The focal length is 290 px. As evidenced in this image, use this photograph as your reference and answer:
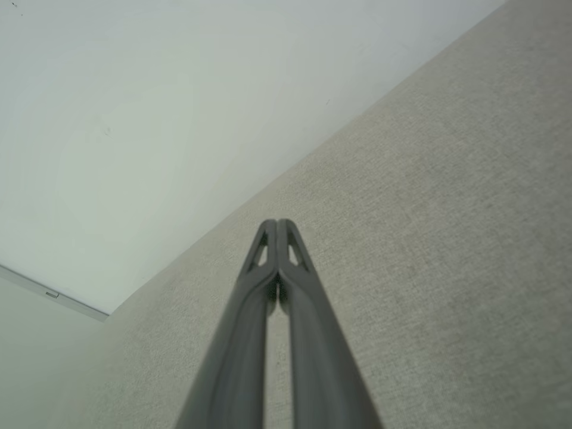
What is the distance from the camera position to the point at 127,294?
0.96m

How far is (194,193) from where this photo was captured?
70.6cm

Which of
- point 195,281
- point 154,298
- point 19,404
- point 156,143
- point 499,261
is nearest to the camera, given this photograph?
point 499,261

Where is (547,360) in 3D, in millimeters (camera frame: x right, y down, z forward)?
(116, 65, 129)

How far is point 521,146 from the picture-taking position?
7.77 inches

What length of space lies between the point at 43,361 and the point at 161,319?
782 mm

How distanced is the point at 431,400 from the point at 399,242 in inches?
3.91

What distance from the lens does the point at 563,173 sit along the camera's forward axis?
169 mm

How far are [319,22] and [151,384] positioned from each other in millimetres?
597

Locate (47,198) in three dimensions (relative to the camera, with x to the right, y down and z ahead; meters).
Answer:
(-0.613, -0.041, 0.713)

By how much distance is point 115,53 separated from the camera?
52.4 centimetres

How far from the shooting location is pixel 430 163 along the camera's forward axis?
0.24 metres

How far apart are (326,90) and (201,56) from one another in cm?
24.5

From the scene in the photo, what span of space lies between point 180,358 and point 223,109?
1.514 feet

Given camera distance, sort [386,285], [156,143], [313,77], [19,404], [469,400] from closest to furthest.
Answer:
[469,400]
[386,285]
[313,77]
[156,143]
[19,404]

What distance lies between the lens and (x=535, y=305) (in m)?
0.14

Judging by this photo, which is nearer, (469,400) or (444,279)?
(469,400)

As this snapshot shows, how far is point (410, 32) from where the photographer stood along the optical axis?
0.51m

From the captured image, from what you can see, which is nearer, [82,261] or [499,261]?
[499,261]

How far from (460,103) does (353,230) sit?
0.15 meters

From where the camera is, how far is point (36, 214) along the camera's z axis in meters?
0.74

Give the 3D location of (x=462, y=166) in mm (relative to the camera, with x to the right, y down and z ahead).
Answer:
(131, -36, 220)

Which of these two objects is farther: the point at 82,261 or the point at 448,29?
the point at 82,261
